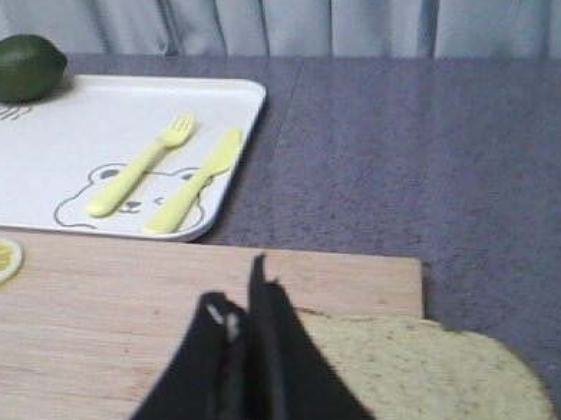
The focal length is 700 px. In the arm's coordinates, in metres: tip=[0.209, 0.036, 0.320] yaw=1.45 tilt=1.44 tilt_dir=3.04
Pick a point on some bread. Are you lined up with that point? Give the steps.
Bread: pixel (454, 394)
Where the gripper would land, going straight down: below the image
Offset right in the image ≈ 0.078 m
Offset up in the image ≈ 0.148 m
Image right, in the arm's axes = (cos(yaw), sin(yaw)) = (cos(1.45), sin(1.45)) = (0.121, 0.993)
Image up, in the arm's axes = (-sin(yaw), cos(yaw)) = (-0.993, 0.121)
Move = offset right × image right + offset up × image up = 0.078 × (0.121, 0.993) + 0.148 × (-0.993, 0.121) = (-0.138, 0.095) m
New position = tip + move = (0.209, 0.036) + (-0.138, 0.095) = (0.071, 0.131) m
Length of the move = √((-0.138)² + 0.095²) = 0.168 m
Lined up (within 0.02 m)? 0.168 ≥ 0.02, so no
